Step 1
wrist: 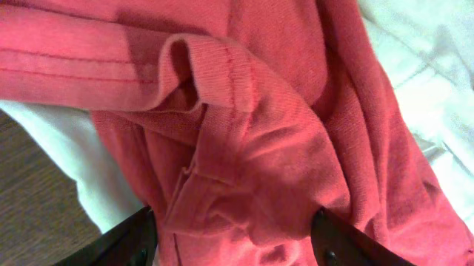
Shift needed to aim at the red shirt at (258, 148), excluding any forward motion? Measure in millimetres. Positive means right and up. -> (9, 29)
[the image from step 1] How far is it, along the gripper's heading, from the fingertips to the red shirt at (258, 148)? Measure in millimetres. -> 6
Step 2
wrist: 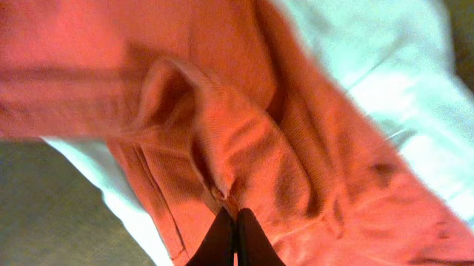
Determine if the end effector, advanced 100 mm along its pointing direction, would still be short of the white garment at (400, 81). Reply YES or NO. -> NO
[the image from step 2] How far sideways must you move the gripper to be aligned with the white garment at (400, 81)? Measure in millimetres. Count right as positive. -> 94
